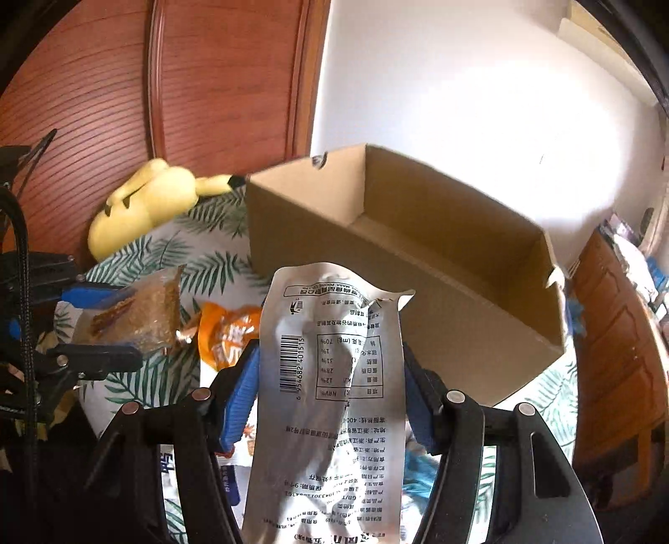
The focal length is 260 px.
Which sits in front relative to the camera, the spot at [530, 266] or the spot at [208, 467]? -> spot at [208, 467]
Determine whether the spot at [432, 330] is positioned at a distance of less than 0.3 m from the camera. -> yes
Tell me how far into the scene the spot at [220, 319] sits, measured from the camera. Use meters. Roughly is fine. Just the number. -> 0.23
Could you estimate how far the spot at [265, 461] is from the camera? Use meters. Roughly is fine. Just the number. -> 0.08
